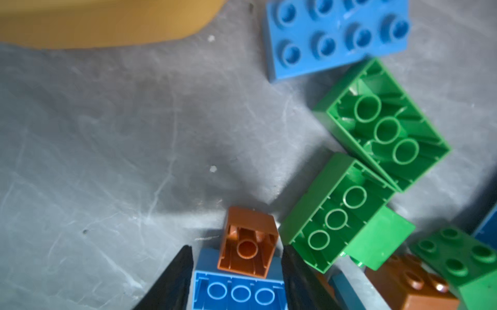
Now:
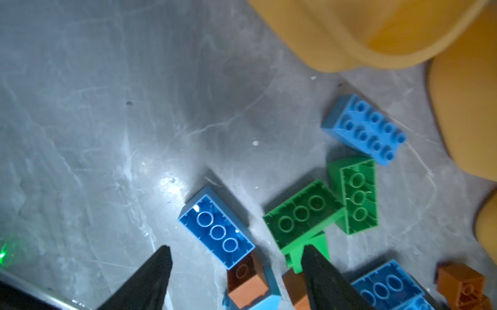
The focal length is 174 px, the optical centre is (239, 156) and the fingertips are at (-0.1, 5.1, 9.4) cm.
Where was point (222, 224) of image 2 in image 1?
[238, 284]
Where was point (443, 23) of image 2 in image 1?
out of view
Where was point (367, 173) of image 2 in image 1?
[381, 85]
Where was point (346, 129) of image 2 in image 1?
[292, 63]
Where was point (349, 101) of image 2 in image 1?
[269, 22]
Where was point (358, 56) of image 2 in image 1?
out of view
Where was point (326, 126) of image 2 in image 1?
[272, 76]
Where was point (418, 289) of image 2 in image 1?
out of view
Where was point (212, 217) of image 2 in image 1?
[222, 285]
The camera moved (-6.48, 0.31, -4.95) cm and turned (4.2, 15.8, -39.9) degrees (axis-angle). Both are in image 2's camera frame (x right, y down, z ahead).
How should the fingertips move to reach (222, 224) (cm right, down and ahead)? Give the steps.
Match in image 1: (238, 284)
Lens distortion: small
Without the rotation = (238, 284) rotated by (-4.2, -15.8, 39.9) degrees = (87, 266)
Shift in x = 87 − 222 = -135 px
Pixels from centre = 87 − 239 = -152 px
Depth = (focal length × move right − pixels from centre × move ahead) ÷ shift = (174 × (-6.48) − (-152) × (-4.95)) ÷ (-135) = (-1127.52 − 752.4) ÷ (-135) = -1879.92 ÷ (-135) = 13.9 cm
Right of the camera ≈ -1.4 cm
Down from the camera ≈ 5.0 cm
Offset = (right, down, depth) − fingertips = (-1.4, 5.0, 13.9) − (-0.1, 5.1, 9.4) = (-1.3, -0.1, 4.5) cm
Would closing now pinch that exact spot? no
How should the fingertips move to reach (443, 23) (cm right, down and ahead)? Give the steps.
Match in image 1: out of view, so can't triangulate
Depth by eye ≈ 9.4 cm
Right of the camera ≈ 11.0 cm
Down from the camera ≈ -6.7 cm
Offset = (right, down, depth) − fingertips = (11.0, -6.7, 9.4) − (-0.1, 5.1, 9.4) = (11.1, -11.8, 0.0) cm
Would closing now pinch that exact spot? no
